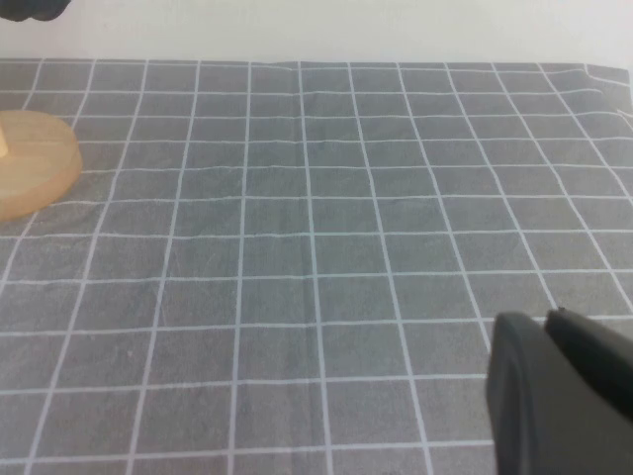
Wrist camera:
Question: What is the distance between the camera and point (95, 320)? Reply in plain English.
Answer: Seen from the camera, point (95, 320) lies at a depth of 0.355 metres.

Question: Could you check which is nearer to the camera, point (594, 408) or point (582, 245)? Reply in plain English.
Answer: The nearer to the camera, of point (594, 408) and point (582, 245), is point (594, 408).

Question: How far is point (355, 66) from where the picture was taken? Reply in plain English.
Answer: The range from the camera to point (355, 66) is 0.600 metres.

Question: As seen in the photo, which lies farther from the camera: point (620, 234) or point (63, 110)? Reply in plain English.
Answer: Between point (620, 234) and point (63, 110), the object deeper in the scene is point (63, 110).

Question: Estimate how far from the lens point (67, 387) is. Reply in plain English.
Answer: Relative to the camera, point (67, 387) sits at a depth of 0.321 metres.

